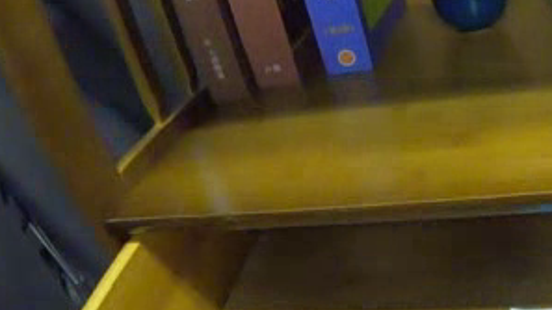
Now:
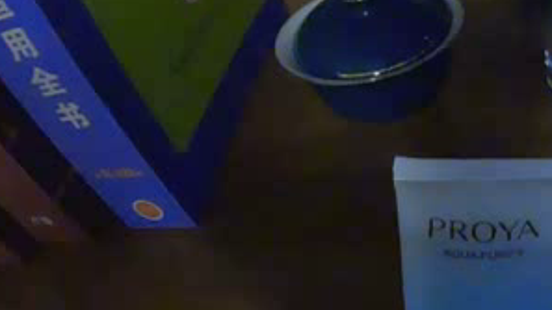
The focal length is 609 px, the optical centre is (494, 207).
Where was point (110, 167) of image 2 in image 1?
[337, 25]
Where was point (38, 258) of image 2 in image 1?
[261, 92]
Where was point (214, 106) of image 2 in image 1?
[380, 23]
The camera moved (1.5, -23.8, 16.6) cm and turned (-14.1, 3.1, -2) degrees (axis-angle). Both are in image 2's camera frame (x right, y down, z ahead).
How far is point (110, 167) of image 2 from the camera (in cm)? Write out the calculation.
In image 1: (337, 25)
Lens distortion: too large to triangulate
Depth by eye ≈ 19.8 cm
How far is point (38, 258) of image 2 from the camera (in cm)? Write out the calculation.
In image 1: (261, 92)
Lens distortion: too large to triangulate
Depth by eye ≈ 22.3 cm
